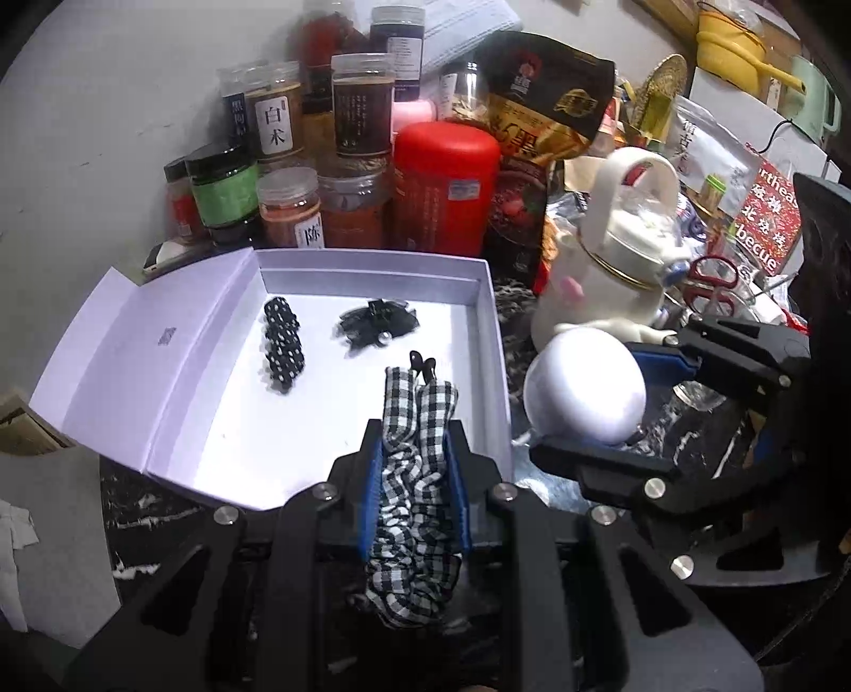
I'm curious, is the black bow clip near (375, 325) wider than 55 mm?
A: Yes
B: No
B: No
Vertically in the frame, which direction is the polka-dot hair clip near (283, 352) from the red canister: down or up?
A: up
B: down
B: down
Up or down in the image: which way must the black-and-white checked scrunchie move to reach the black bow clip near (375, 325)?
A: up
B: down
A: up
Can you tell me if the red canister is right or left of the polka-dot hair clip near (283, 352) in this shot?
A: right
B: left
A: right
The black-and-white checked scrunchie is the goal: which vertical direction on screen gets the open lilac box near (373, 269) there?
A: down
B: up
A: down
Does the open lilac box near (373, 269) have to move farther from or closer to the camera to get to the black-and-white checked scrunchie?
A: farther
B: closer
B: closer
